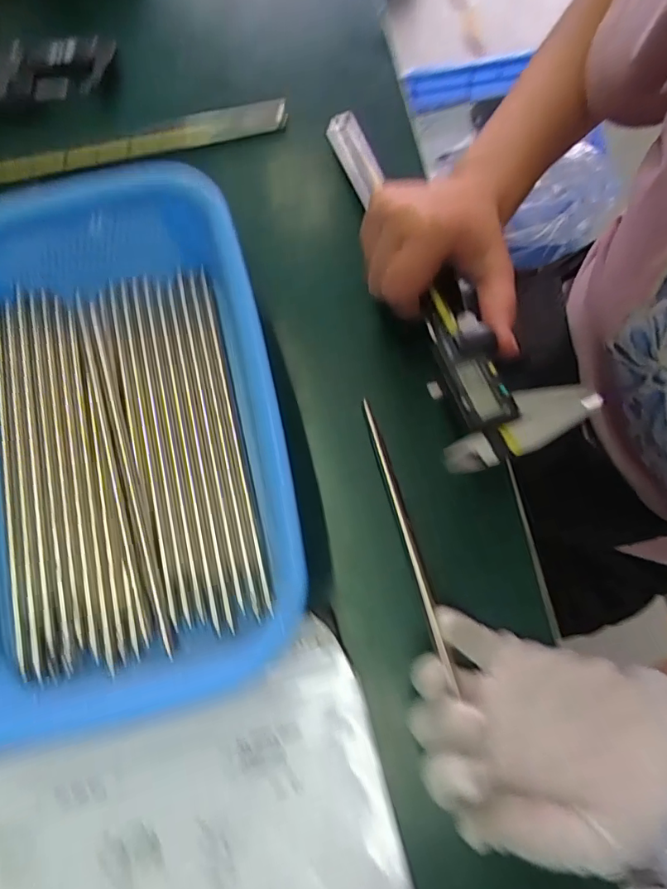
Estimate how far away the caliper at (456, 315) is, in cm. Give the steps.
Edge pixels: (326, 129), (583, 422)
True size ≈ 24.1 cm
Size in pixels = √((583 - 326)² + (422 - 129)²) = 390 px
Focal length ≈ 510 px
Distance from the camera = focal length × true size / size in pixels = 510 × 24.1 / 390 = 31.5 cm
